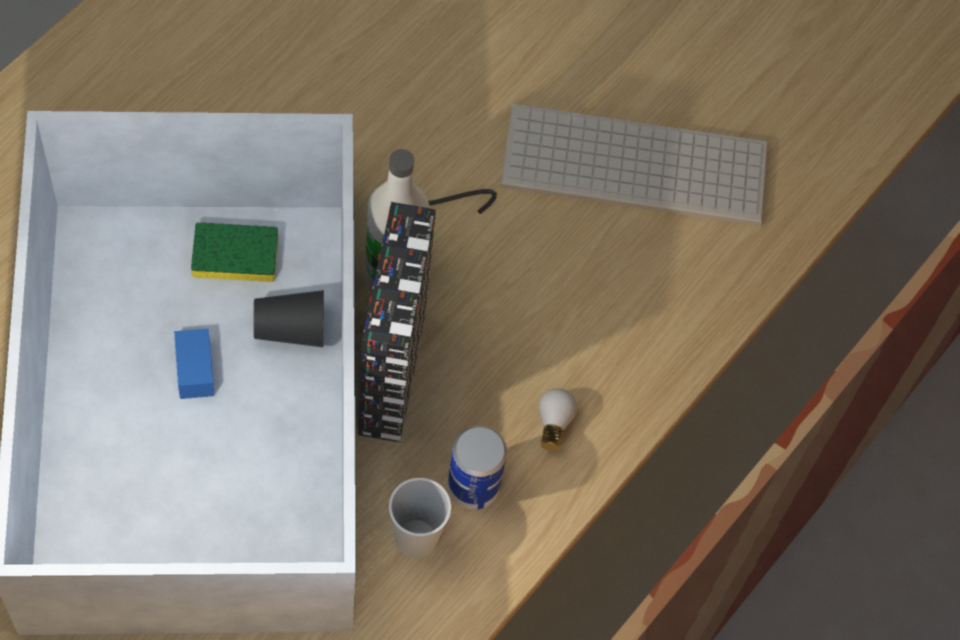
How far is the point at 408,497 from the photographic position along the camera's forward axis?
243.3 cm

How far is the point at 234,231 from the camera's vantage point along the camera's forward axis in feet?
8.61

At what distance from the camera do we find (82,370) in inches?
100.39

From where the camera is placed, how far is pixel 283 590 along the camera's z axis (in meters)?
2.28

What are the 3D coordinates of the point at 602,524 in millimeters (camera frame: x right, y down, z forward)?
(205, 342, 3339)

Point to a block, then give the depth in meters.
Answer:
(194,363), 2.520 meters

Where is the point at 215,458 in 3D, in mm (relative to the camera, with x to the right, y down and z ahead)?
(-332, 174, 2510)

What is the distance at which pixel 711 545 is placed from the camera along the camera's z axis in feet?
6.73

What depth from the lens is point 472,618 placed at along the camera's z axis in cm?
244.5

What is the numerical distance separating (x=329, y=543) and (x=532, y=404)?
1.056 feet

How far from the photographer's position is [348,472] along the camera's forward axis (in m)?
2.28

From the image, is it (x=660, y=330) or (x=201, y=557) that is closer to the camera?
(x=201, y=557)

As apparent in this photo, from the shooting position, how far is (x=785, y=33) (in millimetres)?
2861

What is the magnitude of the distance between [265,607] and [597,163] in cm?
79.0

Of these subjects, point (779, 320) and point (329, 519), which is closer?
point (329, 519)

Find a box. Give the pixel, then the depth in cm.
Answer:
(395, 321), 229.9 cm

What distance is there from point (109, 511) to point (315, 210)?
0.50 meters

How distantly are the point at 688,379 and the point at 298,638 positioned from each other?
611mm

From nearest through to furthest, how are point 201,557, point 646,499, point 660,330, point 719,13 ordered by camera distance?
point 201,557
point 660,330
point 719,13
point 646,499
